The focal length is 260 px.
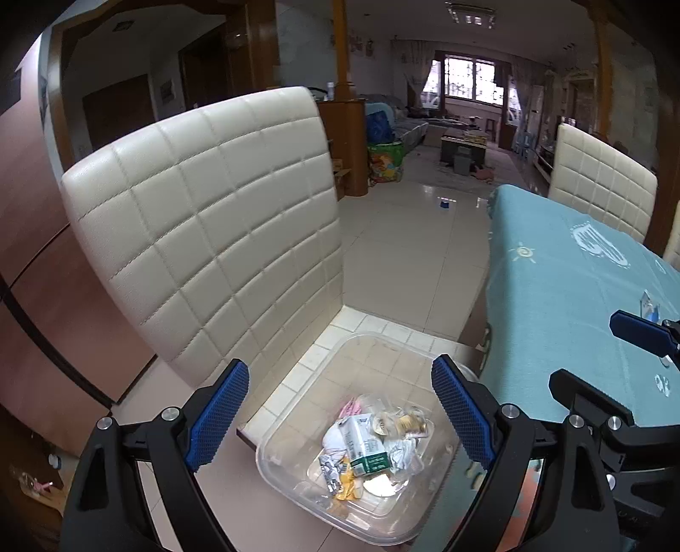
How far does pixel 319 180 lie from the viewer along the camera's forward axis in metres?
0.405

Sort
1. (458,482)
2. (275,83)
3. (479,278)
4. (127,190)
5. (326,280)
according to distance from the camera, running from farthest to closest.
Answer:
1. (275,83)
2. (479,278)
3. (326,280)
4. (127,190)
5. (458,482)

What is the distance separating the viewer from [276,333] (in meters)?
0.445

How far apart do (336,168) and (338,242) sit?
1.735 metres

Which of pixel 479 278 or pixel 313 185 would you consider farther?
pixel 479 278

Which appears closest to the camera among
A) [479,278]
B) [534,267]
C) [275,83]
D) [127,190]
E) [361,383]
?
[127,190]

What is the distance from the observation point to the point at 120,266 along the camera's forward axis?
184 millimetres

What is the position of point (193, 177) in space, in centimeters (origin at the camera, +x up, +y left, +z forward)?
(12.5, 16.5, 24.1)

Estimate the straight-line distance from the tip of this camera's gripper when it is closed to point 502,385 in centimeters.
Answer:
15.2

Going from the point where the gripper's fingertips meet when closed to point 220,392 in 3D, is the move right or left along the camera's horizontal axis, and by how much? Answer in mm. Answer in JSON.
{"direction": "left", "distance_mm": 43}

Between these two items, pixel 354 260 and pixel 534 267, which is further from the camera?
pixel 354 260

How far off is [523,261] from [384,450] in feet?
1.119

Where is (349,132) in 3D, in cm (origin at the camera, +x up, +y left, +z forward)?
(124.4, -7.1, 181.6)

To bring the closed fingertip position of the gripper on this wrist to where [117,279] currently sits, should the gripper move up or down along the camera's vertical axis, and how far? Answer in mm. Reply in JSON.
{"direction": "up", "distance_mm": 44}

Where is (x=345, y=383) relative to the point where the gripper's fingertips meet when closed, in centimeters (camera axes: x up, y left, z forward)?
(-13.3, -1.0, 30.8)

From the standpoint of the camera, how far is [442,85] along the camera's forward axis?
3897mm

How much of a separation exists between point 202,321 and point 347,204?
76.52 inches

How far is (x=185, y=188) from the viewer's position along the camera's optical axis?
0.777 feet

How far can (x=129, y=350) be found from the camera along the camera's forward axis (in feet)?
2.986

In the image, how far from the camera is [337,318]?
0.630 meters

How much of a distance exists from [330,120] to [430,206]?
1.092 m

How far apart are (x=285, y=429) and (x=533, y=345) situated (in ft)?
1.004

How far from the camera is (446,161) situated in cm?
275.2

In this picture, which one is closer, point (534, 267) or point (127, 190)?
point (127, 190)

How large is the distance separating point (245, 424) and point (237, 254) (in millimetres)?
332

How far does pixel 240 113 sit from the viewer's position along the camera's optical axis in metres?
0.266

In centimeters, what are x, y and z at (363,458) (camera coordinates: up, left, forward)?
(-25.6, -3.5, 33.2)
